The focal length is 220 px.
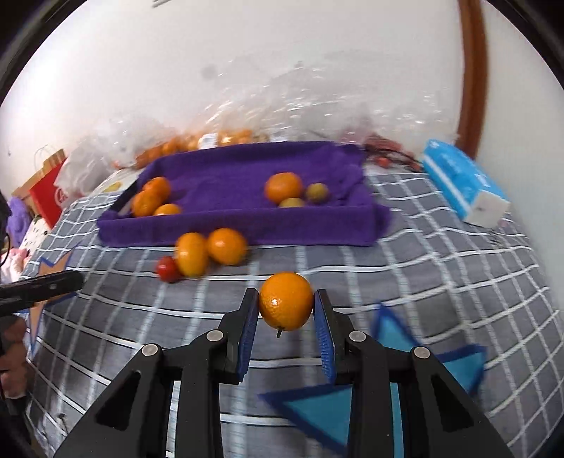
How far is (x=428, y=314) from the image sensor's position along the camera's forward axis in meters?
0.137

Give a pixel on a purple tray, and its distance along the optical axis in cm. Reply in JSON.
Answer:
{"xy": [246, 225], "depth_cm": 19.8}

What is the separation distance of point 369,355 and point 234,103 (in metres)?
0.494

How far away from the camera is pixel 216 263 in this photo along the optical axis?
0.196 metres

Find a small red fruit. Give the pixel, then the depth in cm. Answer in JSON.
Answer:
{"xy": [168, 268], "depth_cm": 17.2}

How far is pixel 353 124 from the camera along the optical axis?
0.350 m

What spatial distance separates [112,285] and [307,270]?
0.201 meters

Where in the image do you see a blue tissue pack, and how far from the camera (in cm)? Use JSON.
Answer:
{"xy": [462, 183], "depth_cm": 21.2}

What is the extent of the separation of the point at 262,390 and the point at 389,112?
545 mm

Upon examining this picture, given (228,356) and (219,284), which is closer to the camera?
(228,356)

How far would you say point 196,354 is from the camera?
2.51 inches

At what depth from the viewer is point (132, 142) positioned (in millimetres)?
358

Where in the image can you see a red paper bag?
(48, 194)

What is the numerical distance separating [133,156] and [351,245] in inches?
19.46

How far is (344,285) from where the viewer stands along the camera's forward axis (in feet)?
0.557

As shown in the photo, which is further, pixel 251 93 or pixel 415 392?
pixel 251 93

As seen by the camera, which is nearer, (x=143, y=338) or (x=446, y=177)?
(x=143, y=338)

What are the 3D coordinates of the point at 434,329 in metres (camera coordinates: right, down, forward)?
(0.113, 0.068, 0.128)

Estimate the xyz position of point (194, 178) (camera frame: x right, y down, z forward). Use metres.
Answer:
(-0.154, -0.103, 0.329)

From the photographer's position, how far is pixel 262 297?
11.3cm

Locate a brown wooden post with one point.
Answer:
(473, 70)

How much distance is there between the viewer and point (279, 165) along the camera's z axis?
13.28 inches
